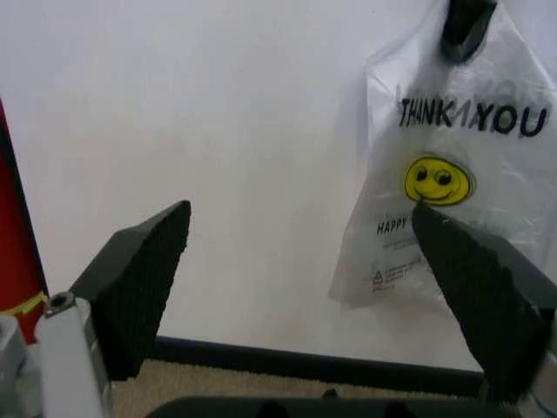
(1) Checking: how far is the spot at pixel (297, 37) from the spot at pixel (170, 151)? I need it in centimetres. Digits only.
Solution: 26.7
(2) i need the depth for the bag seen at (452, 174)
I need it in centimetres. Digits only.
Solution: 45.0
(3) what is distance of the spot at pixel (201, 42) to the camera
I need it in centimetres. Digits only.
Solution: 45.9
